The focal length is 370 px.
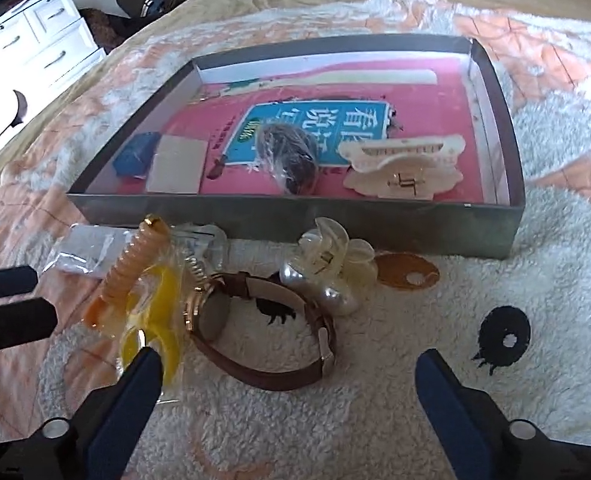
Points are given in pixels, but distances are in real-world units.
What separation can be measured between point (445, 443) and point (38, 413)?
0.757 ft

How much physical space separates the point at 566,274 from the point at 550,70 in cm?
25.8

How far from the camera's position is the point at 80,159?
360 mm

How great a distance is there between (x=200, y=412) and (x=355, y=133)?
0.213 meters

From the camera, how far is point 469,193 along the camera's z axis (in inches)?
8.07

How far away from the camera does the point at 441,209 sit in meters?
0.159

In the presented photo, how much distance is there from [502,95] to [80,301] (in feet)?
1.037

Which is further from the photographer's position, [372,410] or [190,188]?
[190,188]

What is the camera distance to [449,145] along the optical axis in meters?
0.195

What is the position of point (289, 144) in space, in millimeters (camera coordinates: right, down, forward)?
(-3, -58, 219)

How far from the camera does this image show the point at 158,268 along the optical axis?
194mm

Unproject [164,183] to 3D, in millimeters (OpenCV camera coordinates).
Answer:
(-95, -42, 254)

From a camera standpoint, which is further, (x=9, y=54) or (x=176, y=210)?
(x=9, y=54)

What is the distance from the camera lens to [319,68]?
0.346m

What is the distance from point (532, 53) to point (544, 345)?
32.2cm

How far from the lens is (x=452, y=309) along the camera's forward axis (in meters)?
0.161

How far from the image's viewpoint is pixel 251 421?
14.4 centimetres

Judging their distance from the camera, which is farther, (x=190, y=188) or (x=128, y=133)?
(x=128, y=133)

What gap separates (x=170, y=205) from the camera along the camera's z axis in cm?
21.3

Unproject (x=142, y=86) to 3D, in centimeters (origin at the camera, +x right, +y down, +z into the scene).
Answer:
(-21.9, -22.4, 46.7)

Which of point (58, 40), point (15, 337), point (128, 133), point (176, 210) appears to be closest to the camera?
point (15, 337)

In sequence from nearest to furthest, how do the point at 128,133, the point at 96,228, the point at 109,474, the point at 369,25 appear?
1. the point at 109,474
2. the point at 96,228
3. the point at 128,133
4. the point at 369,25

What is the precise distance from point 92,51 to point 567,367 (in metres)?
1.895
